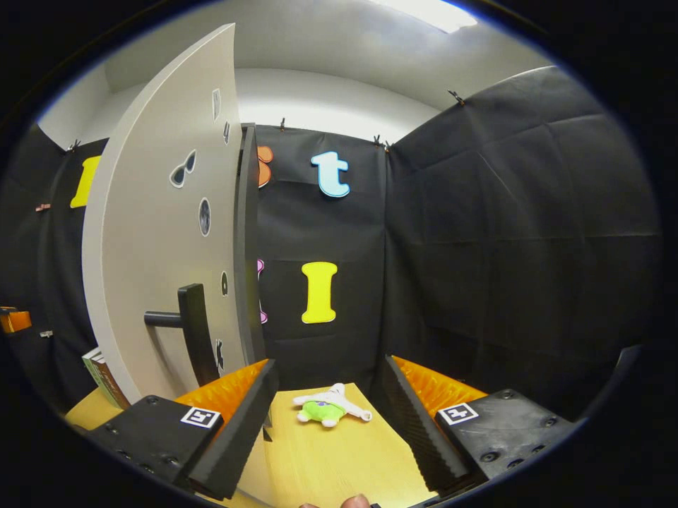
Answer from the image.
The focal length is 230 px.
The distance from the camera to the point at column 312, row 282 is 103.6 centimeters.
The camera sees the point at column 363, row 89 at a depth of 126.0 centimeters.
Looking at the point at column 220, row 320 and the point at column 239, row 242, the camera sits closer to the point at column 220, row 320.
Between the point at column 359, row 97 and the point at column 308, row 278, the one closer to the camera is the point at column 308, row 278.
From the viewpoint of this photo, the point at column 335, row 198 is 109.2 centimeters away.
